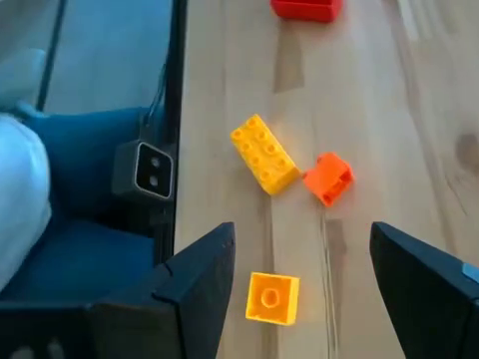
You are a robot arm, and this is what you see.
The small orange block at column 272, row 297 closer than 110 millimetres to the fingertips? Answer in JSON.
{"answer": false}
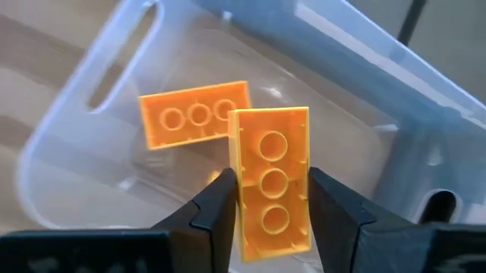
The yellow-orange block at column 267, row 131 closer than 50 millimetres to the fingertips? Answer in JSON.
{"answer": true}
